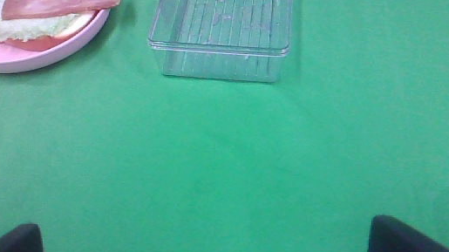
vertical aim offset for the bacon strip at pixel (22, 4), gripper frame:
3.9 centimetres up
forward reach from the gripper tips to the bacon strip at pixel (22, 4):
35.8 centimetres
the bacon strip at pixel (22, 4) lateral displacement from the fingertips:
17.1 centimetres left
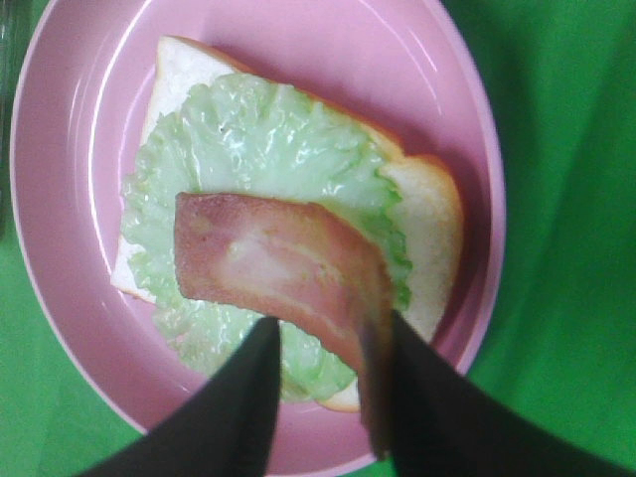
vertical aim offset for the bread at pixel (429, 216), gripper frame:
2.1 centimetres up
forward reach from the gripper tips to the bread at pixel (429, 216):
3.6 centimetres
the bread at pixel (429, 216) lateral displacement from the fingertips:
3.4 centimetres right
